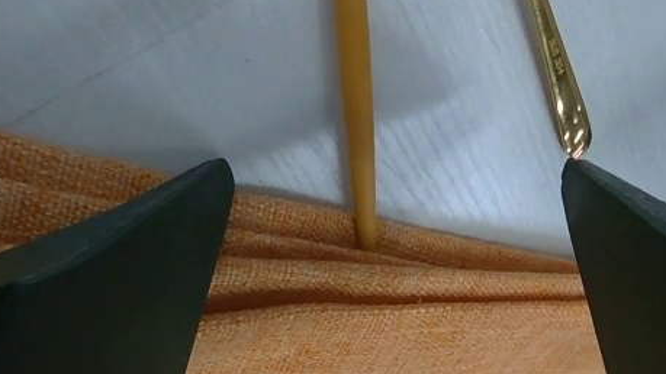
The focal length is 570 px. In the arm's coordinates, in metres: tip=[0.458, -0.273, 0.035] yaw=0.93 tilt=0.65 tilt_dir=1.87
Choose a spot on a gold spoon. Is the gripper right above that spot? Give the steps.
Gold spoon: pixel (572, 121)
Going straight down, the gripper lands at: (377, 155)
Gap right in the image ≈ 0.071 m
Gap up in the image ≈ -0.003 m
Image right, in the arm's axes = (cos(yaw), sin(yaw)) = (cos(0.93), sin(0.93)) = (0.598, 0.802)
Image up, in the arm's axes = (-sin(yaw), cos(yaw)) = (-0.802, 0.598)
Move = gap right · image right + gap up · image up = 0.071 · (0.598, 0.802) + (-0.003) · (-0.802, 0.598) = (0.045, 0.055) m
New position = tip + move = (0.458, -0.273) + (0.045, 0.055) = (0.503, -0.218) m
Length of the move = √(0.045² + 0.055²) = 0.071 m
Lined up (within 0.02 m)? 0.071 ≥ 0.02, so no
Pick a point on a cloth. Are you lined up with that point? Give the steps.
Cloth: pixel (436, 338)
Going straight down, the gripper lands at: (377, 155)
Gap right in the image ≈ 0.018 m
Gap up in the image ≈ -0.070 m
Image right, in the arm's axes = (cos(yaw), sin(yaw)) = (cos(0.93), sin(0.93)) = (0.598, 0.802)
Image up, in the arm's axes = (-sin(yaw), cos(yaw)) = (-0.802, 0.598)
Move = gap right · image right + gap up · image up = 0.018 · (0.598, 0.802) + (-0.070) · (-0.802, 0.598) = (0.067, -0.027) m
New position = tip + move = (0.458, -0.273) + (0.067, -0.027) = (0.525, -0.300) m
Length of the move = √(0.067² + (-0.027)²) = 0.072 m
Lined up (within 0.02 m)? 0.072 ≥ 0.02, so no
